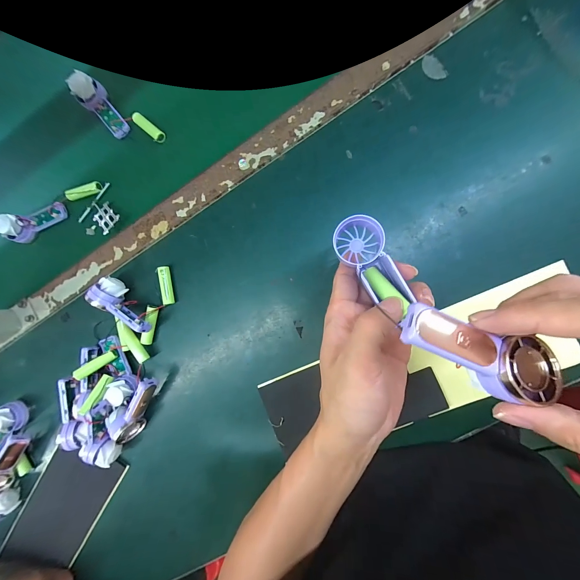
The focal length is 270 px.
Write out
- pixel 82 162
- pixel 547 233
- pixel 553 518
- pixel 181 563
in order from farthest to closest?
pixel 82 162
pixel 181 563
pixel 547 233
pixel 553 518

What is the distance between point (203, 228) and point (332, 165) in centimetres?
18.6

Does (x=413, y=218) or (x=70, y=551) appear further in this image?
(x=70, y=551)

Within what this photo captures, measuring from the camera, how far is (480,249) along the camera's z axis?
0.305 metres

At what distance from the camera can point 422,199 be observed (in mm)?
314

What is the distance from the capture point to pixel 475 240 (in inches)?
12.02

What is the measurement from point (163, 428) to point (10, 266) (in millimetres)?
362

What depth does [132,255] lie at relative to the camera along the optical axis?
373 mm

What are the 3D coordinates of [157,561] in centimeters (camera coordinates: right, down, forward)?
(-18.2, 37.4, 36.9)

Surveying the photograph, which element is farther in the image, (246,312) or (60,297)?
(60,297)

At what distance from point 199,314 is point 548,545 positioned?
382mm

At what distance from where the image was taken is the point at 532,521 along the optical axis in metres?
0.211

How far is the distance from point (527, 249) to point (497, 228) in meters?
0.040

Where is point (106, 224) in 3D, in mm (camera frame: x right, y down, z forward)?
(-256, -91, 372)

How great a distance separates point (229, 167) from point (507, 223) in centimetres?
33.8

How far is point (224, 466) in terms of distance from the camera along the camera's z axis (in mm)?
347

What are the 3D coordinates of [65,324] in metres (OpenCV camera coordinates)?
(-0.333, 0.052, 0.397)

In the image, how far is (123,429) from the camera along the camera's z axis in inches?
13.31

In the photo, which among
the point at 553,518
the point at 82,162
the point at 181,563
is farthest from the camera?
the point at 82,162

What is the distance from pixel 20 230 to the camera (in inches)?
14.99

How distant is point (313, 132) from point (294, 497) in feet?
1.270

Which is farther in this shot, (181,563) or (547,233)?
(181,563)

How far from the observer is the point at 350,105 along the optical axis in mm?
327
